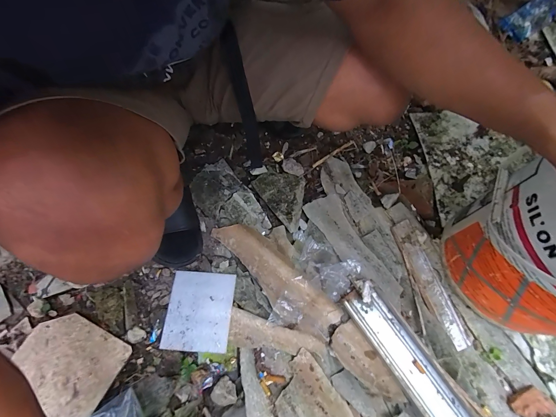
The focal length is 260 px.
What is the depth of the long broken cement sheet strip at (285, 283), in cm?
52.7
